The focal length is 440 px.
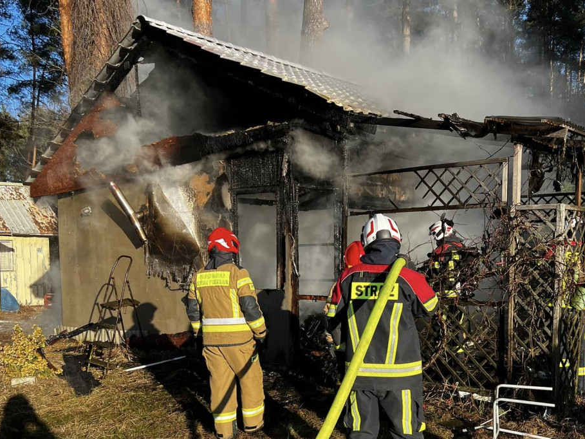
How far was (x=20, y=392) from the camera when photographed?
6.87m

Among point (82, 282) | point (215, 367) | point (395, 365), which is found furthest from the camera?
point (82, 282)

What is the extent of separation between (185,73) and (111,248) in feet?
14.2

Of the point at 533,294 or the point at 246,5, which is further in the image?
the point at 246,5

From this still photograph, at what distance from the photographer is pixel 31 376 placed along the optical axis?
727 centimetres

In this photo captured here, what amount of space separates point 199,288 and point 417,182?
710 cm

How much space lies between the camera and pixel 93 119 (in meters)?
10.1

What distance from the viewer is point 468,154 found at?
1044cm

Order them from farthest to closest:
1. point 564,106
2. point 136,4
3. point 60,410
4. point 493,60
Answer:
point 493,60
point 564,106
point 136,4
point 60,410

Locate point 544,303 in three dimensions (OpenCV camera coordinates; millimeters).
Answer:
(2962, 989, 5148)

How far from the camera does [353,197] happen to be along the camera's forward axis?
886 cm

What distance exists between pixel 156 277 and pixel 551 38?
26.2 metres

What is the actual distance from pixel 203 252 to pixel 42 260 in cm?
1354

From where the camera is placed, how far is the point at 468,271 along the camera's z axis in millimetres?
5513

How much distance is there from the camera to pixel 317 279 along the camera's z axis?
10620 mm

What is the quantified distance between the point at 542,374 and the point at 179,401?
16.0ft

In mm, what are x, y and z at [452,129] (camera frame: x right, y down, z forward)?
(2343, -1321, 6432)

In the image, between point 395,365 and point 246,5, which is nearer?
point 395,365

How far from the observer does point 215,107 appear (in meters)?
9.28

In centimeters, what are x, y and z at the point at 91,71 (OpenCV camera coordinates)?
(-604, -444, 1355)

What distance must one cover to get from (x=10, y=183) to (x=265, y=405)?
59.5 ft

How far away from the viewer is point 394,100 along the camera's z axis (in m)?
10.4
